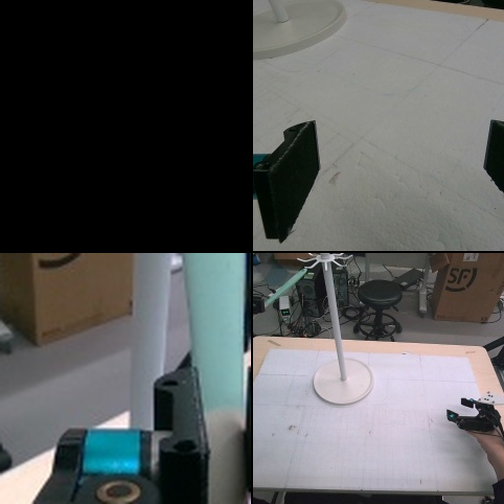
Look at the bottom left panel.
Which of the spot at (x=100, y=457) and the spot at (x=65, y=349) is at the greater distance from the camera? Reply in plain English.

The spot at (x=65, y=349) is further away.

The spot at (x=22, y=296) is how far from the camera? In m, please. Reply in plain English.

I'd estimate 1.93 m.

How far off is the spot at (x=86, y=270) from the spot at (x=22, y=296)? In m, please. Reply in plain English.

About 0.25 m, straight-line.

